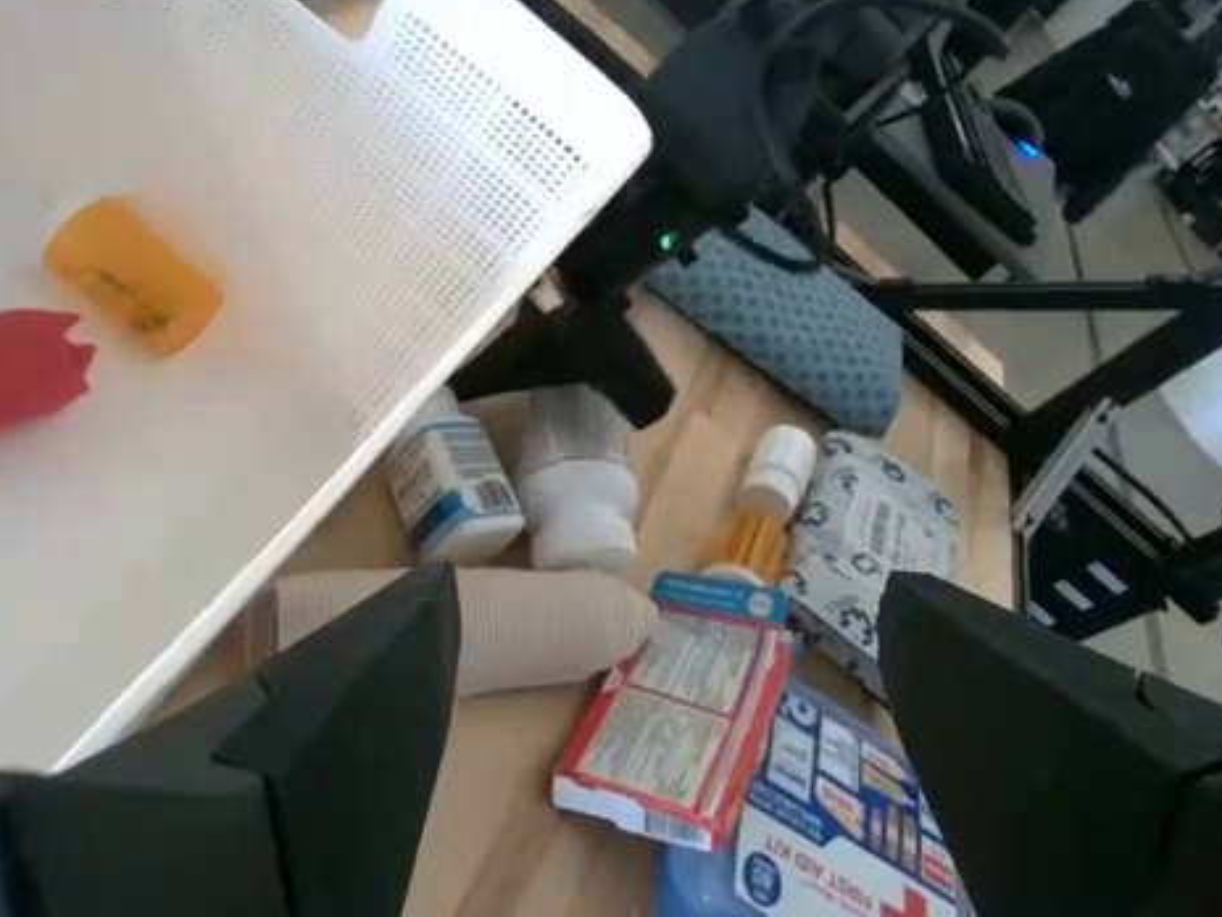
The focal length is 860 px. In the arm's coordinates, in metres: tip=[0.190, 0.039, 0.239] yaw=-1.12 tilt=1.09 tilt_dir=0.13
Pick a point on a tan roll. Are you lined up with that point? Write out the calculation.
Tan roll: pixel (551, 623)
Spot straight below the gripper: (220, 904)
Offset right in the image ≈ 0.102 m
Offset up in the image ≈ 0.115 m
Image right, in the arm's axes = (cos(yaw), sin(yaw)) = (cos(-1.12), sin(-1.12)) = (0.436, -0.900)
Image up, in the arm's axes = (-sin(yaw), cos(yaw)) = (0.900, 0.436)
Move = offset right × image right + offset up × image up = 0.102 × (0.436, -0.900) + 0.115 × (0.900, 0.436) = (0.148, -0.042) m
Target = tip + move = (0.190, 0.039) + (0.148, -0.042) = (0.338, -0.003) m
Distance to move = √(0.148² + (-0.042)²) = 0.154 m
Lined up (within 0.02 m)? 0.154 ≥ 0.02, so no
